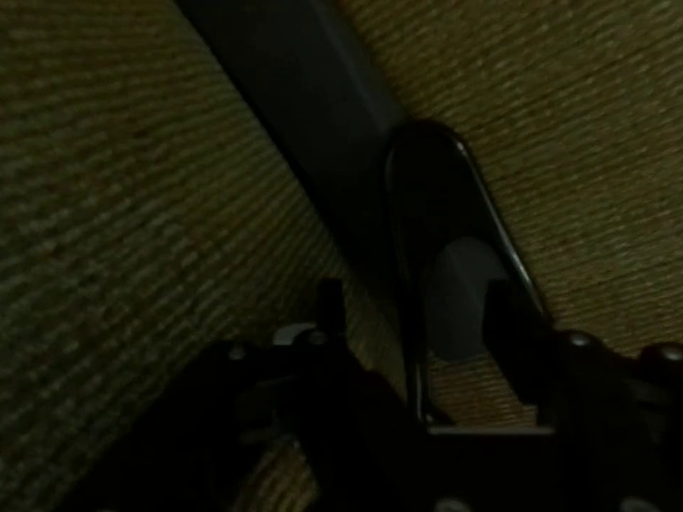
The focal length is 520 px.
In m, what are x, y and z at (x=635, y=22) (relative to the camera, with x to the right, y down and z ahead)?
(0.089, -0.071, 0.163)

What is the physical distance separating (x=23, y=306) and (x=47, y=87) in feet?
0.171

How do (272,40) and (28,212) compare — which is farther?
(272,40)

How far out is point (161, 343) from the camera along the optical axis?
11.6 cm

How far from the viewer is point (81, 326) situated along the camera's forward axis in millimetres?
101

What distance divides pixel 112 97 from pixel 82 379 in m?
0.072

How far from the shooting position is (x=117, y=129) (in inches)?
5.02

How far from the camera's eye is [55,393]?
92mm

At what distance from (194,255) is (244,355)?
1.33 inches

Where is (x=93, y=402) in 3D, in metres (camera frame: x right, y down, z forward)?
(-0.047, 0.028, 0.097)

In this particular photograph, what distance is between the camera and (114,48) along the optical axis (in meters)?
0.137

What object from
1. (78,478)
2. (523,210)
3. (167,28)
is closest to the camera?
(78,478)

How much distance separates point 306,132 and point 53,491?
13.6 cm

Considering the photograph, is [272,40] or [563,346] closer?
[563,346]

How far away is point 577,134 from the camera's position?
180 mm

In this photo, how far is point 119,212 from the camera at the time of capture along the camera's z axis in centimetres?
11.9

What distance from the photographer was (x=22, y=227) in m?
0.097
